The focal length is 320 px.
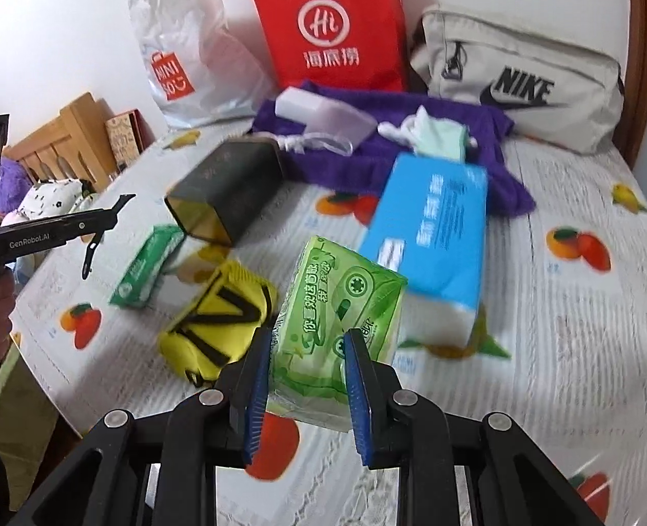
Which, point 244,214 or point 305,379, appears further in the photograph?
point 244,214

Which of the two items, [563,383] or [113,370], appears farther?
[113,370]

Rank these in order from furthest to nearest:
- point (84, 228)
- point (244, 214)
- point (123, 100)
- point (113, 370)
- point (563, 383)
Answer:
point (123, 100)
point (244, 214)
point (113, 370)
point (84, 228)
point (563, 383)

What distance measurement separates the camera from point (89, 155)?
2.675 ft

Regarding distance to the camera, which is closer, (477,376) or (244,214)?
(477,376)

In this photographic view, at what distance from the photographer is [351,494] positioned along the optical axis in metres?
0.158

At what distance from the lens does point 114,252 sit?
0.351 metres

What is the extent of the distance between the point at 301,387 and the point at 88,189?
53.79 inches

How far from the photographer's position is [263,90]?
524mm

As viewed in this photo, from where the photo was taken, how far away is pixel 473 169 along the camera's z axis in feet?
0.818

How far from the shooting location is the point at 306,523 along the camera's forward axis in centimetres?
14.8

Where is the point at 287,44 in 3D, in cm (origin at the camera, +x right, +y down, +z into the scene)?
(-5.8, -37.5, 44.7)

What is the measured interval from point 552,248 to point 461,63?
0.300 metres

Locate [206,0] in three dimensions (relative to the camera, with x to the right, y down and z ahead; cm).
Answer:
(-18.8, -43.2, 36.0)

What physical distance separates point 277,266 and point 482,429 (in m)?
0.247

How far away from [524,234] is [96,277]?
1.615 feet

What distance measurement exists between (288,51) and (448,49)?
26.9 centimetres

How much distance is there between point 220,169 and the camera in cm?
30.5

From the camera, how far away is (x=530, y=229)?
269 millimetres

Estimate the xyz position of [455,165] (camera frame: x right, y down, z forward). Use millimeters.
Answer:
(118, -85, 254)

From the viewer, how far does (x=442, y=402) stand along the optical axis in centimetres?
18.9

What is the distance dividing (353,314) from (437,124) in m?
0.325

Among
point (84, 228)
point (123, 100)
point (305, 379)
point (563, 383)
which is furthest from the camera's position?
point (123, 100)
